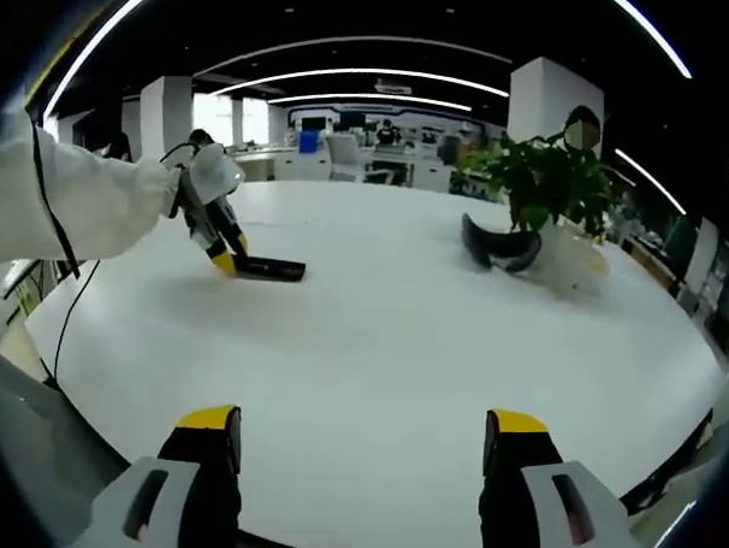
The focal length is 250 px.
Which is the far one, the spot at x=262, y=170 or the spot at x=366, y=346?
The spot at x=262, y=170.
What's the straight distance from the spot at x=366, y=346 over to the spot at x=149, y=275 (millimetres)? Roughly is fine. Write numbers in words.
Four hundred forty-seven millimetres.
When you look at this photo, can you tell me which of the two, the spot at x=330, y=476 or the spot at x=229, y=101, is positioned farther away from the camera that took it?
The spot at x=229, y=101.
